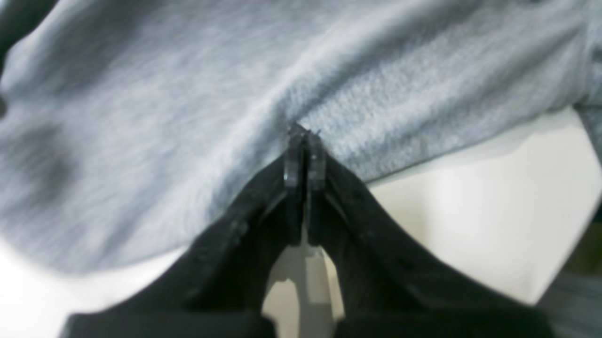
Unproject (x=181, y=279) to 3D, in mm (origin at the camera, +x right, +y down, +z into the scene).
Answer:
(-27, 24, 56)

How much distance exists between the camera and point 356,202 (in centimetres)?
7.7

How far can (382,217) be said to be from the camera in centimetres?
7.1

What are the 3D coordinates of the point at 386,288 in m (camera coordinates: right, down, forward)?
(0.018, 0.026, 0.057)

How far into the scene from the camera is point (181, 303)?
5.0 centimetres

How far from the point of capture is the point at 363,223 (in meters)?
0.069

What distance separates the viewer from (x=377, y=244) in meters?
0.062

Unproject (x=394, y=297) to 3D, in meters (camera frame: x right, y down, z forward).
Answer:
(0.019, 0.027, 0.054)

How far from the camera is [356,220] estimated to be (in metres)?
0.070

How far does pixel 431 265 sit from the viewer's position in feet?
0.185

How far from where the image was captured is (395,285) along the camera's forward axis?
53 mm

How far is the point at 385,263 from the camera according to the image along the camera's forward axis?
56 millimetres
